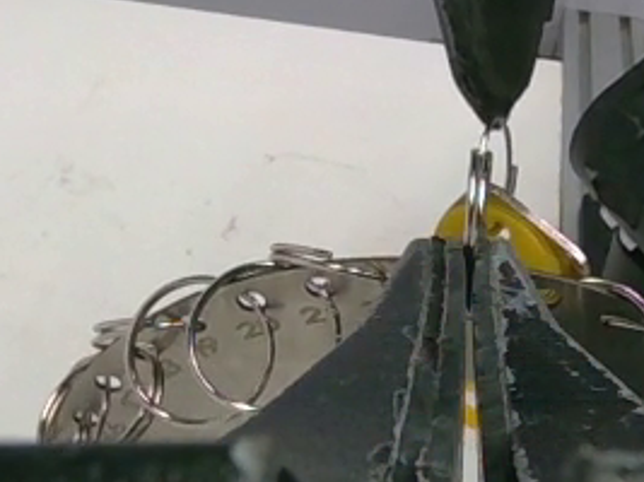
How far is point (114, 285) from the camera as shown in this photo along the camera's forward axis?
1.680 feet

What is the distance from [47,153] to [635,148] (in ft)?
1.05

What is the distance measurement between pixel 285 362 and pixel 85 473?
0.422 feet

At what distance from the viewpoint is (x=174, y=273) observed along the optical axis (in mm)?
518

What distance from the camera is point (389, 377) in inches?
3.73

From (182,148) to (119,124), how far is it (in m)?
0.04

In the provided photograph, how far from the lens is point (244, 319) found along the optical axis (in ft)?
0.55

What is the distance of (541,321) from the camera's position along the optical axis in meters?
0.11

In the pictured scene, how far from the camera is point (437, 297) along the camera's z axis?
117 millimetres

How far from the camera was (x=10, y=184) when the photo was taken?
56.1 cm

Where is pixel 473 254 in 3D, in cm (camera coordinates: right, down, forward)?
(2.0, 0.2, 13.5)

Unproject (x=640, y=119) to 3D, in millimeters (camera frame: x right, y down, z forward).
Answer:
(127, -48, 404)

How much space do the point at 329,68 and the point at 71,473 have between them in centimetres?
62.3

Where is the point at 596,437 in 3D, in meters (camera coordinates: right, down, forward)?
(0.021, 0.015, 0.079)

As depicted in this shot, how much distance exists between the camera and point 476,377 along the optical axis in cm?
10.0

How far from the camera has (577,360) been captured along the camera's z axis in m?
0.10
